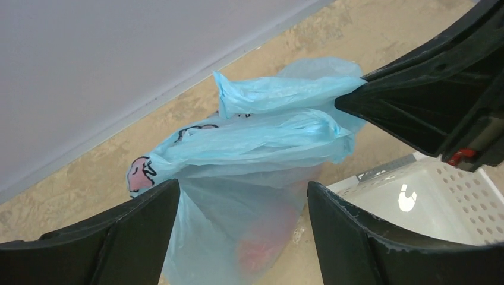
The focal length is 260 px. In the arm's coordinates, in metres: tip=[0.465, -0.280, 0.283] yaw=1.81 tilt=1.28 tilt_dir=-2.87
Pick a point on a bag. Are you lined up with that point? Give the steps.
Bag: pixel (243, 160)
Going straight down, the gripper lands at: (267, 232)
Offset right in the picture ≈ -0.004 m
Offset up in the picture ≈ 0.028 m
Picture right, in the arm's axes = (cos(yaw), sin(yaw)) = (cos(1.81), sin(1.81)) = (-0.237, 0.972)
Picture up, in the arm's axes = (-sin(yaw), cos(yaw)) = (-0.972, -0.237)
Move = offset right · picture right + offset up · picture up = -0.004 · (-0.237, 0.972) + 0.028 · (-0.972, -0.237) = (-0.026, -0.011) m
New position = tip + move = (0.465, -0.280) + (-0.026, -0.011) = (0.439, -0.291) m
Length of the move = √((-0.026)² + (-0.011)²) = 0.028 m
Lined up (within 0.02 m)? 0.028 ≥ 0.02, so no
